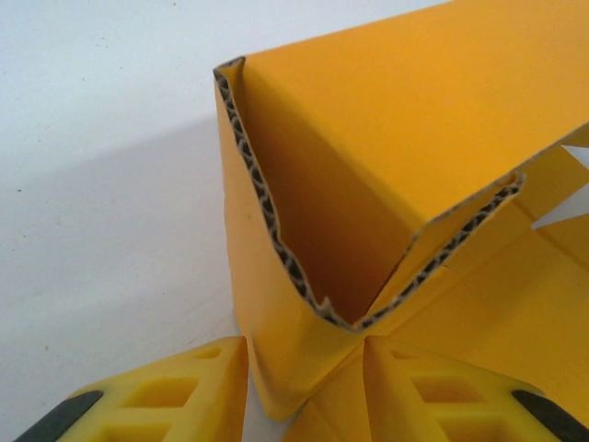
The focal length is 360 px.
Operator: At what distance from the camera does the spot at pixel (400, 411) appear? Roughly is fine.
Robot: It's 61 millimetres away.
Operator: please estimate depth for the spot at pixel (211, 71)
Roughly is fine.
Robot: 199 millimetres.
Operator: Taking the spot at pixel (99, 323) as the closer one, how much farther is the spot at pixel (347, 25)? Roughly is fine.
Robot: Around 121 millimetres, I think.
Operator: Of the spot at pixel (561, 201) and the spot at pixel (542, 276), which lies nearer to the camera?
Robot: The spot at pixel (542, 276) is closest.
